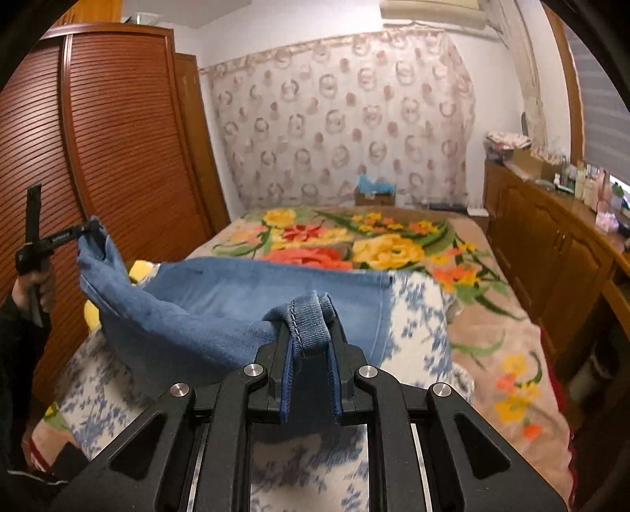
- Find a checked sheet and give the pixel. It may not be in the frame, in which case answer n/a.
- n/a
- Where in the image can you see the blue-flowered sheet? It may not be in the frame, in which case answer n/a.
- (417, 315)
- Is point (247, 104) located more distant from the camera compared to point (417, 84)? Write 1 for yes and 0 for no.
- 1
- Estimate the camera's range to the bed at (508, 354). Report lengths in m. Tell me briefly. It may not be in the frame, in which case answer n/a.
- Approximately 0.44 metres.
